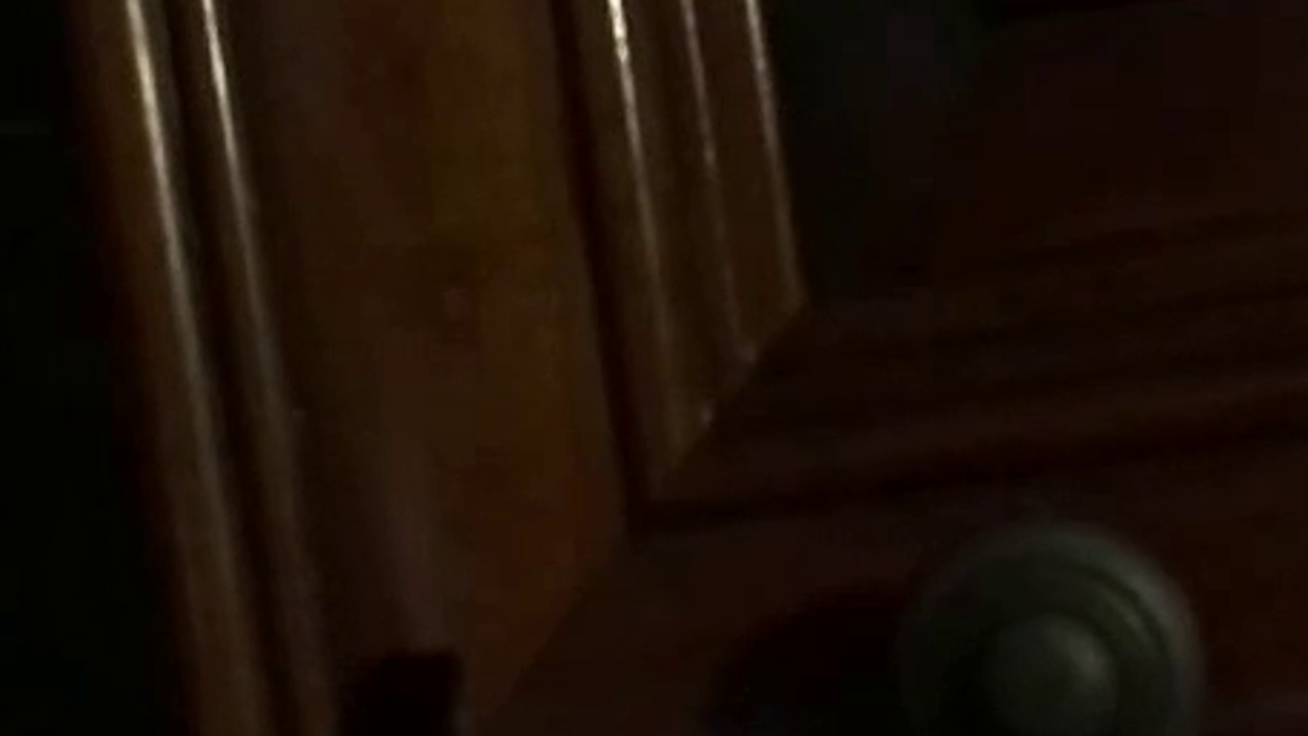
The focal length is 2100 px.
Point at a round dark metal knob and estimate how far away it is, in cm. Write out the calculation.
Location: (1051, 674)
Edge pixels: (907, 712), (1199, 639)
Apparent span = sqrt((1199 - 907)^2 + (712 - 639)^2) = 301 px
Physical span: about 2.6 cm
Depth = focal length * physical span / apparent span = 2100 * 2.6 / 301 = 18.1 cm
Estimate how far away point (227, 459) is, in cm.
22.6
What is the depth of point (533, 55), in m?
0.217
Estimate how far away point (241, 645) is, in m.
0.227
